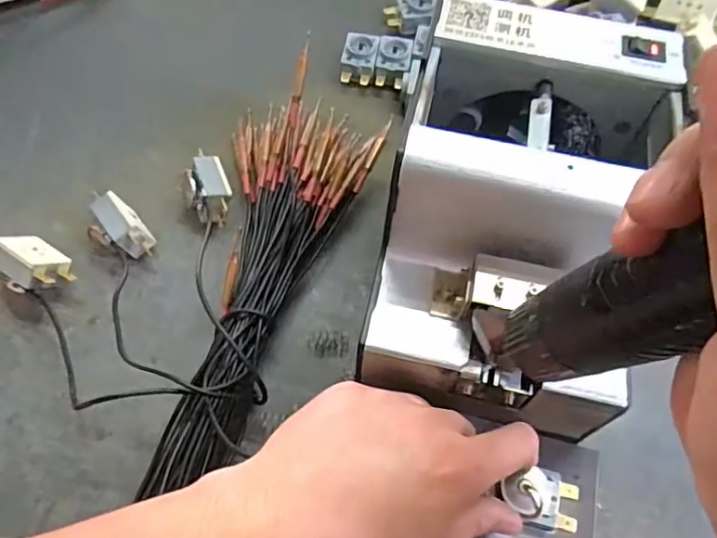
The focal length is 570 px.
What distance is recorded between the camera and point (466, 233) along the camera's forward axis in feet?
0.901

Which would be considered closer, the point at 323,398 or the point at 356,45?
the point at 323,398

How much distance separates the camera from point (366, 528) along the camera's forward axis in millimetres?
215

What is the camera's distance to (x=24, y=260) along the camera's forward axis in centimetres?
33.2

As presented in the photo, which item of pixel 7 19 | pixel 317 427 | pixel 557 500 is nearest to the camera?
pixel 317 427

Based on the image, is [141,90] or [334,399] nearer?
[334,399]

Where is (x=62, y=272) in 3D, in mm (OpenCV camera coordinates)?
(-180, 2, 348)

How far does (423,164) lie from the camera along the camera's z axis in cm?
24.1

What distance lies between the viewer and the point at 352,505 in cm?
21.4

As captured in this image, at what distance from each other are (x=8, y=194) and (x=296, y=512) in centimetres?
31.7

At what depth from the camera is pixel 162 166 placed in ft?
1.362

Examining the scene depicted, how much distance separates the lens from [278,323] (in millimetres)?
361

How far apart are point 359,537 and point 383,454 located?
0.103 ft

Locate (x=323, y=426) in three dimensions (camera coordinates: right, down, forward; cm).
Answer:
(-1.5, 6.6, 23.9)

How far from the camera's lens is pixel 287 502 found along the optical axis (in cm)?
20.9

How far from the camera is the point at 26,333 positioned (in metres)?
0.348

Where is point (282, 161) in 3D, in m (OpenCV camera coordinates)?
(-0.050, -0.071, 0.381)

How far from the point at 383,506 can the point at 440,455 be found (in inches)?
1.24

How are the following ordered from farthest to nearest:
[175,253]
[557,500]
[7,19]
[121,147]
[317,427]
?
[7,19], [121,147], [175,253], [557,500], [317,427]

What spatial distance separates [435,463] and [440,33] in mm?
200

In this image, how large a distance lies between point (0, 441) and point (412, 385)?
229 mm

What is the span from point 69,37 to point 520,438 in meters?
0.461

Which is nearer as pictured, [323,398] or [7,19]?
[323,398]
